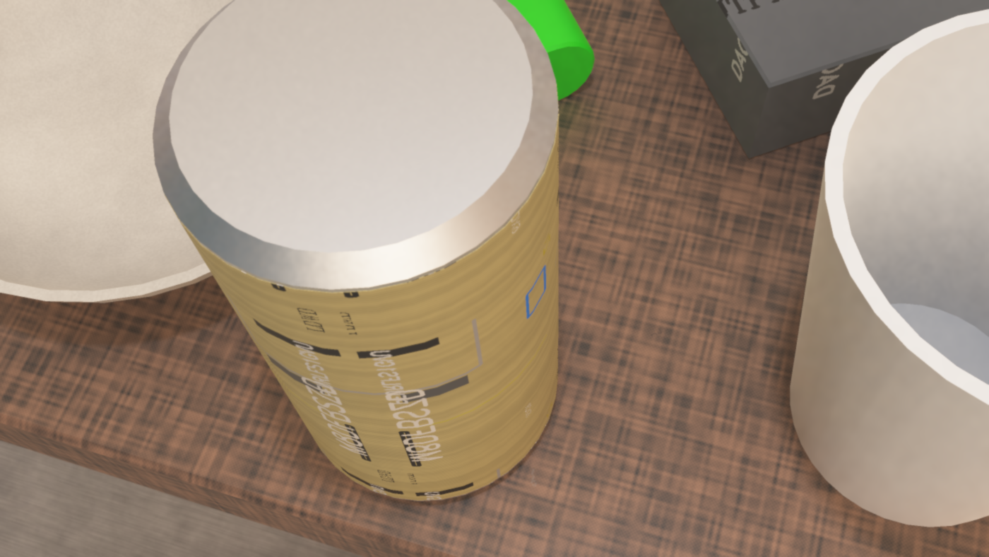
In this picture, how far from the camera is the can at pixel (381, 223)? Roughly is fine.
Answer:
about 16 cm
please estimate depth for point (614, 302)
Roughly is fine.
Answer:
about 29 cm
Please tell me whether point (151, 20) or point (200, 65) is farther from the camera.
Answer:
point (151, 20)
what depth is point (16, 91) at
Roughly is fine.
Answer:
about 32 cm
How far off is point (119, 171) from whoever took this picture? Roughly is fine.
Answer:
about 31 cm
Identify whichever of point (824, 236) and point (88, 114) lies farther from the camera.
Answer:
point (88, 114)
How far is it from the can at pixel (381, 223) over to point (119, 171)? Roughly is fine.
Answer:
about 18 cm
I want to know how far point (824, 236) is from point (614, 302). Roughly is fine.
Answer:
about 10 cm
